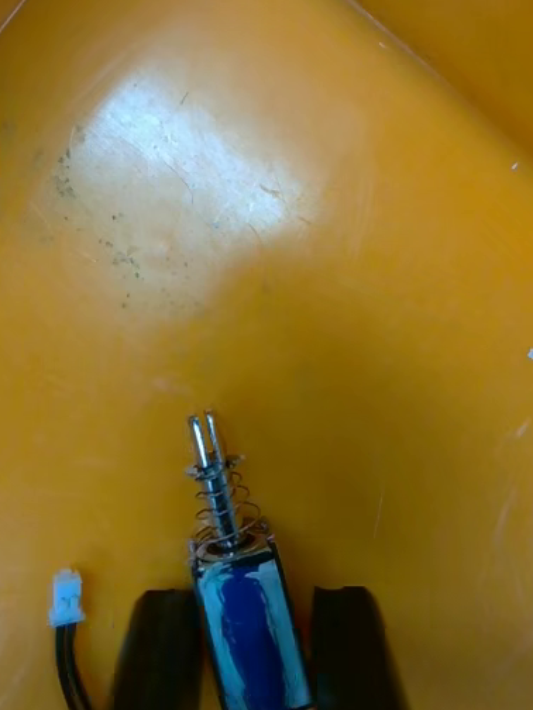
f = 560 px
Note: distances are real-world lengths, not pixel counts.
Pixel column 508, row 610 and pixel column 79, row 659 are three inches apart.
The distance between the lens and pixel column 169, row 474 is four inches.
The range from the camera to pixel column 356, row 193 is four inches.
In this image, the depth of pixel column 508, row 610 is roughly four inches.
